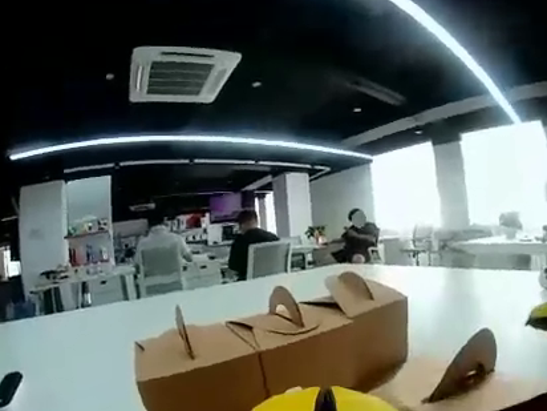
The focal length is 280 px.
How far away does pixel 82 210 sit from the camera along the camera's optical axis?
3.255m

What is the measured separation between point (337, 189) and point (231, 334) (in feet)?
18.787

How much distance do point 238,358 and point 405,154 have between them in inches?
203.75

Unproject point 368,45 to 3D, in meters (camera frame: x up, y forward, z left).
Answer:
(1.643, 2.372, -0.844)

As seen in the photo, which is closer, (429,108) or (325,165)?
(429,108)

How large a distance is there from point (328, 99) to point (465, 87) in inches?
74.07

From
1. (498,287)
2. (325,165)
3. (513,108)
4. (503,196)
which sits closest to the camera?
(498,287)

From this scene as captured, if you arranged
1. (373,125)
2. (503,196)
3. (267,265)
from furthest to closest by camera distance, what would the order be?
(373,125)
(503,196)
(267,265)

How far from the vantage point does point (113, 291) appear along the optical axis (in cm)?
267.5

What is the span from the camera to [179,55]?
1970 millimetres

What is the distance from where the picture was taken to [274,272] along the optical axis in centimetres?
236.7

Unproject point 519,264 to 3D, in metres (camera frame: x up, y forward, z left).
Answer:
(-0.427, 1.833, -2.277)

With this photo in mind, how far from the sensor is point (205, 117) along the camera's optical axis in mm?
3519

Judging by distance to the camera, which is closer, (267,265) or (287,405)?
(287,405)

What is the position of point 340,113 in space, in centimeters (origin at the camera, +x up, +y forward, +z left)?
(137.0, 389.1, -92.3)

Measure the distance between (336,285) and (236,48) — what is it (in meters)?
2.594

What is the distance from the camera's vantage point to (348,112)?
3.855m

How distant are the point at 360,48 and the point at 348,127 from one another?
199.6 centimetres

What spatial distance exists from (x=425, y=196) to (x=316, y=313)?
15.663 feet

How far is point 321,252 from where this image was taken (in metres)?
3.985

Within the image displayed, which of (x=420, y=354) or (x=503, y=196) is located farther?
(x=503, y=196)

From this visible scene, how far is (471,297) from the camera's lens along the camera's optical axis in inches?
18.88

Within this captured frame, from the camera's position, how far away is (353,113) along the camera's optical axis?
389.3cm
